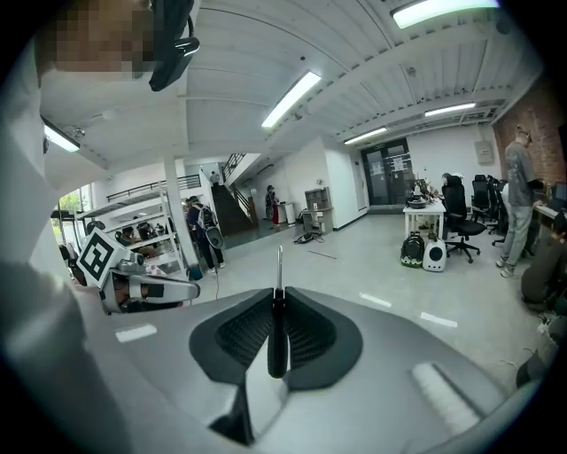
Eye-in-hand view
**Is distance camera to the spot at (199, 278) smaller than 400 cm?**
yes

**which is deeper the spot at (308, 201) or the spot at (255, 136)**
the spot at (308, 201)

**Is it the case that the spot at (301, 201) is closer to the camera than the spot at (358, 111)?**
no

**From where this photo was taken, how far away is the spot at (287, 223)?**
470 cm

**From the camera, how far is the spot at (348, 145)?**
405 cm

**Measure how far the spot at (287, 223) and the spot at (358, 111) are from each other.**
384 cm

